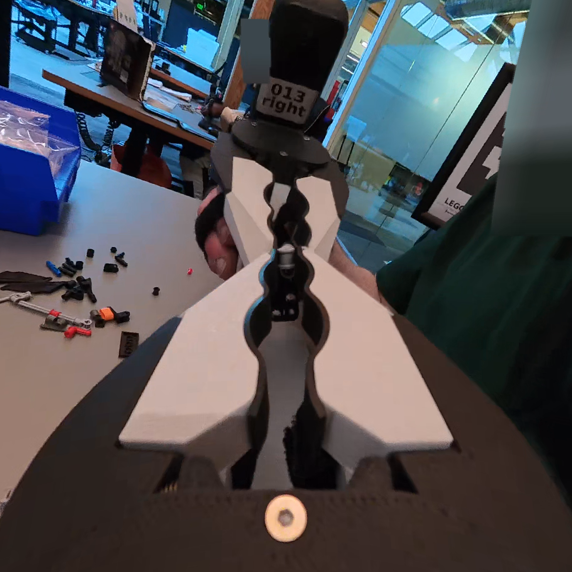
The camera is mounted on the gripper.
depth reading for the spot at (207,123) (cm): 184
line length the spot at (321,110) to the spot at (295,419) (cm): 203
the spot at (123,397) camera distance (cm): 7
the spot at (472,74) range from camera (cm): 344
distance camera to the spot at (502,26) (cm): 331
